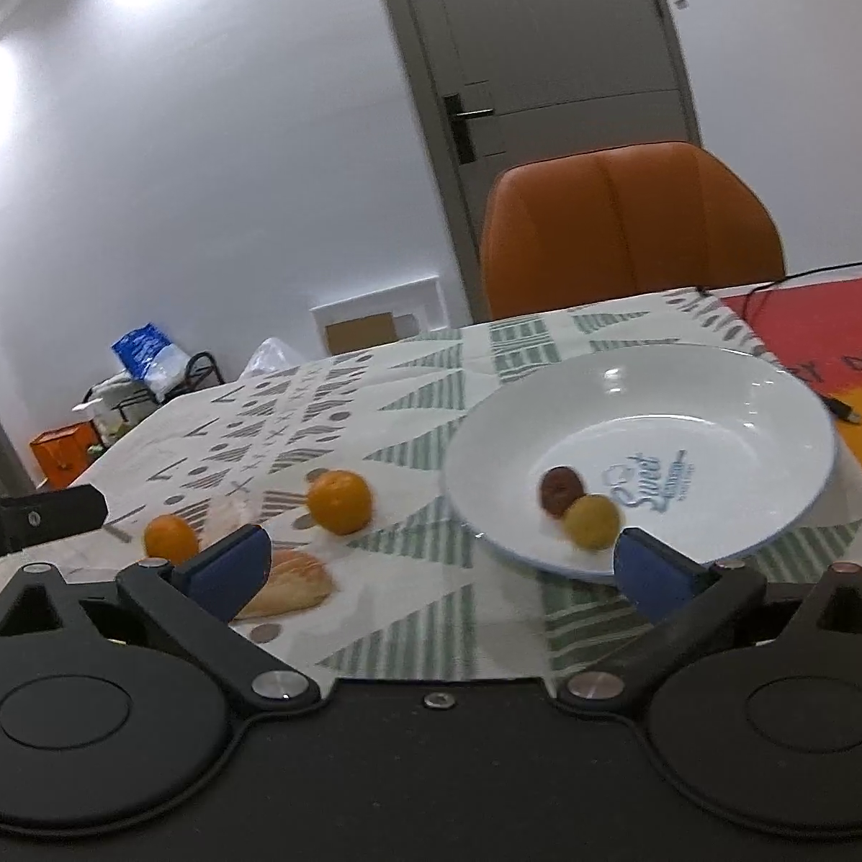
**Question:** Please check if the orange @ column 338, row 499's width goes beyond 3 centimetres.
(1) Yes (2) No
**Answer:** (1) Yes

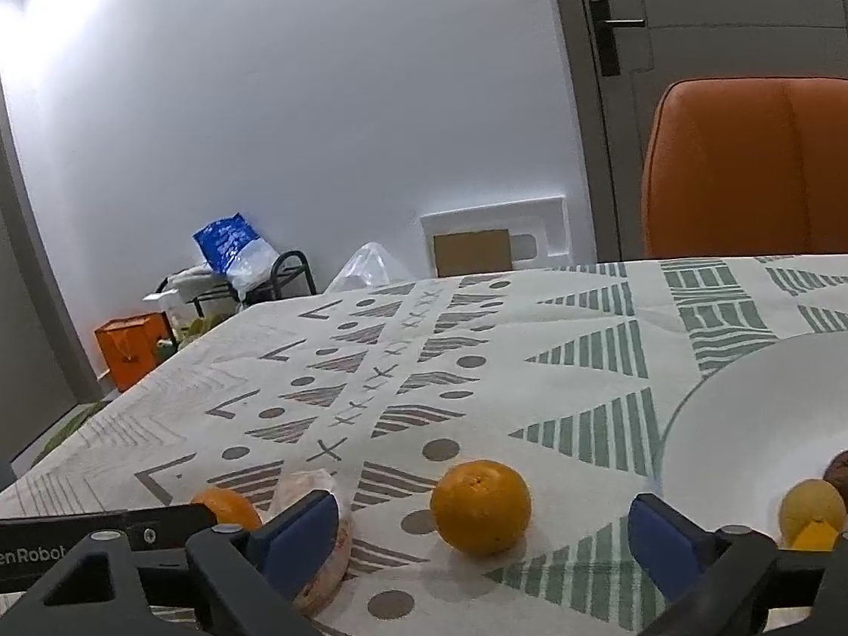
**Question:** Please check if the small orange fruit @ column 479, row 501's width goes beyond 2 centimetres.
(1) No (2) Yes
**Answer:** (2) Yes

